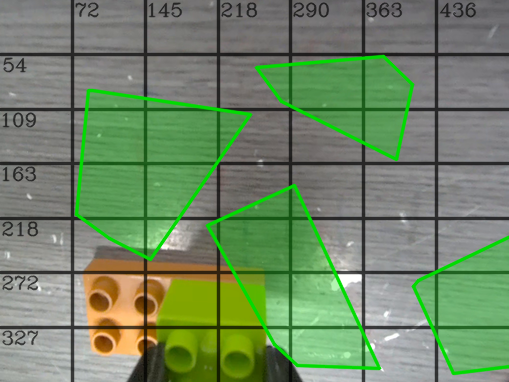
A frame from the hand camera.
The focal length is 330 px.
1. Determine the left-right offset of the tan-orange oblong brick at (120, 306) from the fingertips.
0.038 metres left.
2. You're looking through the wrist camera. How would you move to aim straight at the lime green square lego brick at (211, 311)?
0.005 metres left, 0.011 metres up.
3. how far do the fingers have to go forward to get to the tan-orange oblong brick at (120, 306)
~0.020 metres.
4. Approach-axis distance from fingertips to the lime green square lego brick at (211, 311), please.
~0.007 metres.
